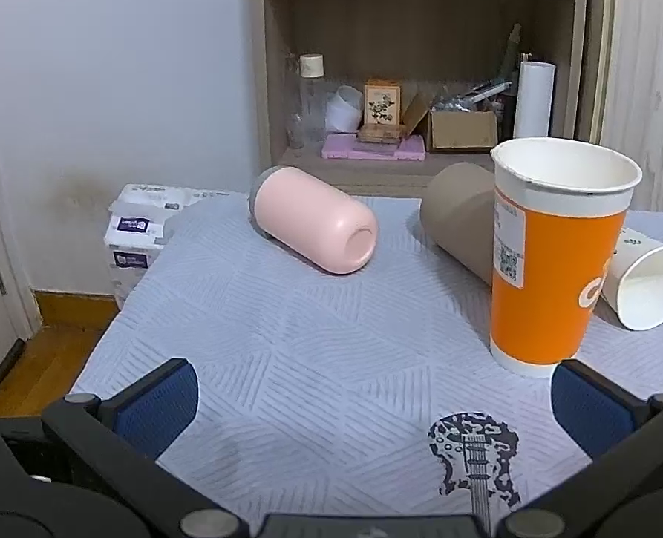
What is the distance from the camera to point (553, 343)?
312 millimetres

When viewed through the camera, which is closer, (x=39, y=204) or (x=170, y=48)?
(x=170, y=48)

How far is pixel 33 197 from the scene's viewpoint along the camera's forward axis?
131.9cm

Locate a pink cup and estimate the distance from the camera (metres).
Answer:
(317,220), 0.417 metres

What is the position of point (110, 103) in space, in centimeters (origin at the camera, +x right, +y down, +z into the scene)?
(-52.1, -37.8, 118.4)

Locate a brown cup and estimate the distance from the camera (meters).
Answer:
[457,221], 0.409 meters

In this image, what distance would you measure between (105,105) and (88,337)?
2.136ft

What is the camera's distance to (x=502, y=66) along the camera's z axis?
3.178 ft

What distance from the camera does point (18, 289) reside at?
1.386m

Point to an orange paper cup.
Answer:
(548,274)

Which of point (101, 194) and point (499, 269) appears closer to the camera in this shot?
point (499, 269)

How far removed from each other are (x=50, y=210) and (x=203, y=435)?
1.266 metres

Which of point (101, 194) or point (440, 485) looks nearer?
point (440, 485)

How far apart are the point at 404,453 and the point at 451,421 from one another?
3.6cm

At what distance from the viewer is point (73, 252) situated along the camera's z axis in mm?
1391

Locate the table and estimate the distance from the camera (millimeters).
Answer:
(286,340), 364 millimeters

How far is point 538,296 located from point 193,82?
1.040 m

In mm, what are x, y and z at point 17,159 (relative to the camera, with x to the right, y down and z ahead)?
(-831, -272, 1269)

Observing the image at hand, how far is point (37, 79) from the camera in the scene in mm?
1160

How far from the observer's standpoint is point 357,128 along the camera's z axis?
988 millimetres

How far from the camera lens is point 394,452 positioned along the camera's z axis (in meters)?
0.280

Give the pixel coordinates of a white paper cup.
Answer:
(644, 277)
